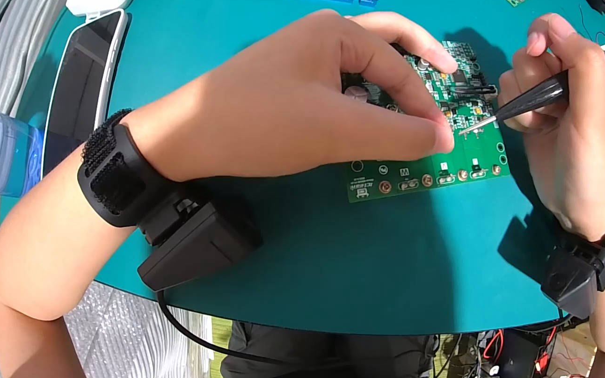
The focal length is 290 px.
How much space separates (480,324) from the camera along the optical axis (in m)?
0.156

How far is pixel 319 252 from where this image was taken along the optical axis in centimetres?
16.4

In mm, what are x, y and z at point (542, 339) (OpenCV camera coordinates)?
(661, 436, 517)

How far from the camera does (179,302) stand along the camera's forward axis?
0.163 metres

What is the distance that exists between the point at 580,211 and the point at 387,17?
160 mm

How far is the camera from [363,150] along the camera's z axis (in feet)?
0.343

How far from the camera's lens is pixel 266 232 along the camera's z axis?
0.163m

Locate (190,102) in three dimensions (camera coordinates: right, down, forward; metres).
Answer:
(-0.042, -0.032, 0.098)

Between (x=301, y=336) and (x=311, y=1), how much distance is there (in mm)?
455

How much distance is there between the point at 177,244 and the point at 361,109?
9.9 centimetres

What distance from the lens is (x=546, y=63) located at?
10.0 cm

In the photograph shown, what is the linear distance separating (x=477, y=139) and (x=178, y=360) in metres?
0.851

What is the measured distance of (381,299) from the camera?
0.160 m

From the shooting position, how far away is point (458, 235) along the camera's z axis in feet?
0.538

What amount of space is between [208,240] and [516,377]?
1009 mm

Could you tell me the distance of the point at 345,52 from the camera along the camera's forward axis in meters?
0.109

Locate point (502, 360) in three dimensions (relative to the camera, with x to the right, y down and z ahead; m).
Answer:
(0.650, 0.586, 0.663)
